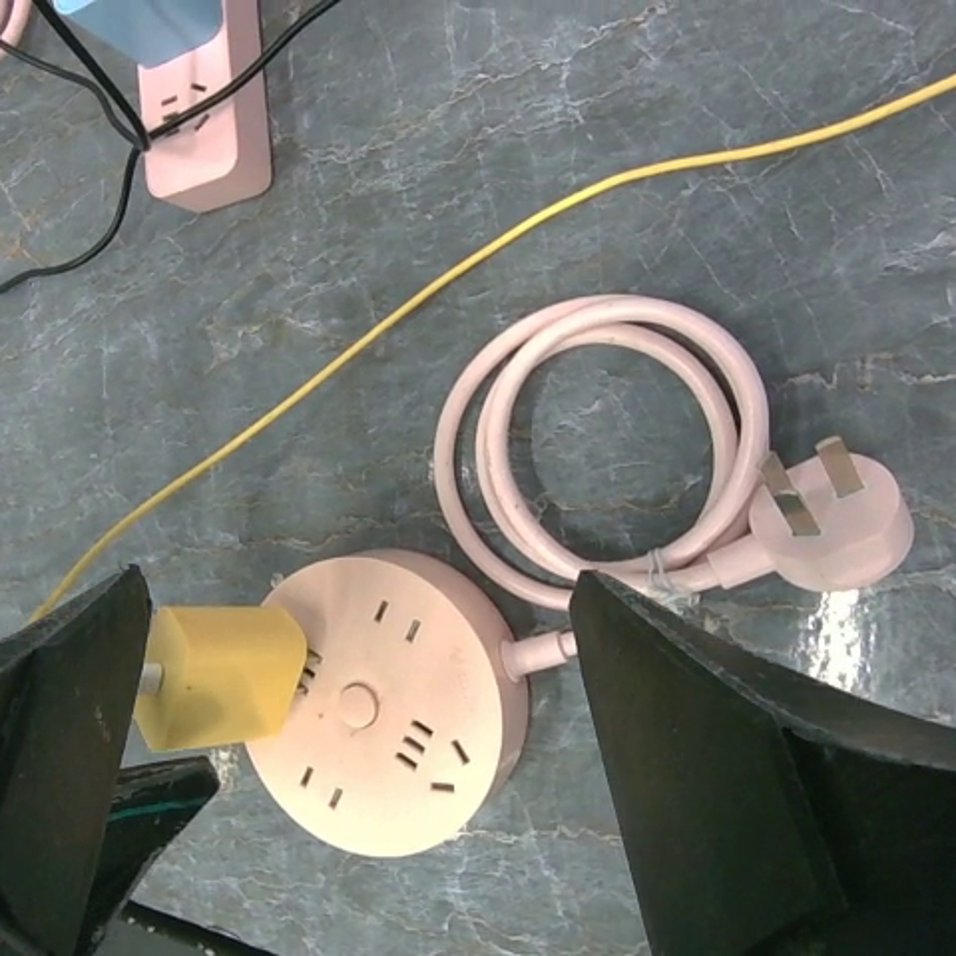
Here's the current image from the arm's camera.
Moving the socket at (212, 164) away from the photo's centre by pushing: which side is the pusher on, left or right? Right.
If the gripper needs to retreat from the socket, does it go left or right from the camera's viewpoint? Right.
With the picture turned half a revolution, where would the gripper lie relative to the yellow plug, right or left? Left.
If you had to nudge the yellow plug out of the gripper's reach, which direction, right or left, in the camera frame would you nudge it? Left.
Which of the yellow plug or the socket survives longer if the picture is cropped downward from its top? The yellow plug.
